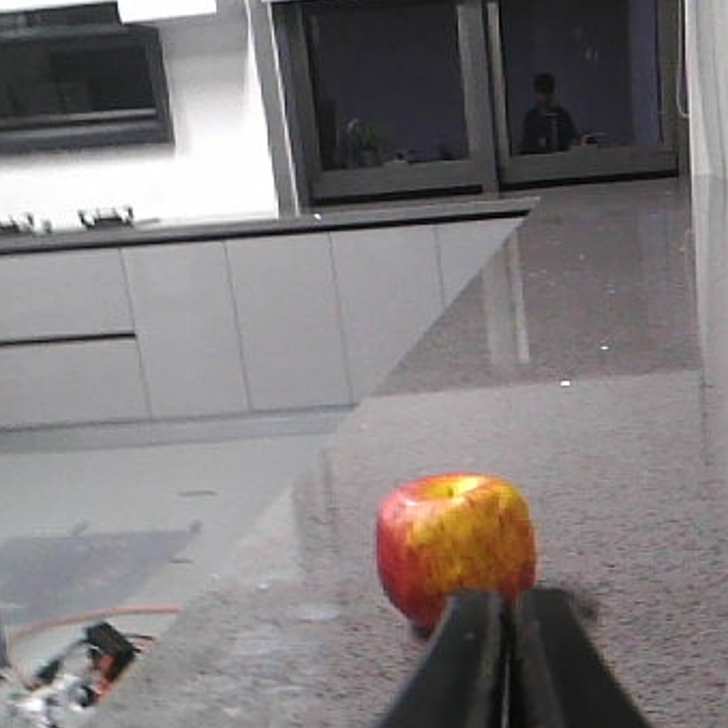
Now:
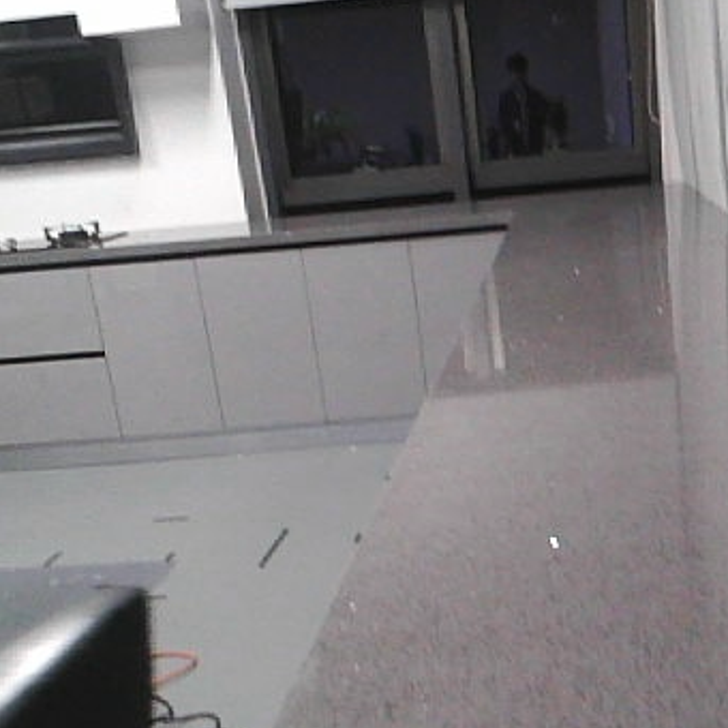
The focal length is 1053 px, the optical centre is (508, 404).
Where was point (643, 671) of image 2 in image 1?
[648, 454]
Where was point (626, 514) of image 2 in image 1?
[639, 367]
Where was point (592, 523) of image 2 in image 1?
[604, 373]
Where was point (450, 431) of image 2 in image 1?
[468, 324]
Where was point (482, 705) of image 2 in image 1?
hidden
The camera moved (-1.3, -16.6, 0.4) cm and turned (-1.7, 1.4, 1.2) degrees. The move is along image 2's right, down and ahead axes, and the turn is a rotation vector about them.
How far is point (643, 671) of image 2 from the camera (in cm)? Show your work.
In image 1: (648, 454)
Lens distortion: small
Without the rotation = (648, 454) rotated by (1.7, -1.4, -1.2) degrees = (622, 420)
Parallax in y = 420 - 671 = -251 px
Pixels from centre = 420 - 404 = 16 px
Depth = (focal length * move down - pixels from centre * move ahead) / parallax = (1053 * (-16.6) - 16 * 0.4) / (-251) = (-17479.8 - 6.4) / (-251) = -17486.2 / (-251) = 69.7 cm
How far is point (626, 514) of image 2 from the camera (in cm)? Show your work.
In image 1: (639, 367)
Lens distortion: small
Without the rotation = (639, 367) rotated by (1.7, -1.4, -1.2) degrees = (612, 333)
Parallax in y = 333 - 514 = -181 px
Pixels from centre = 333 - 404 = -71 px
Depth = (focal length * move down - pixels from centre * move ahead) / parallax = (1053 * (-16.6) - (-71) * 0.4) / (-181) = (-17479.8 - (-28.4)) / (-181) = -17451.4 / (-181) = 96.4 cm
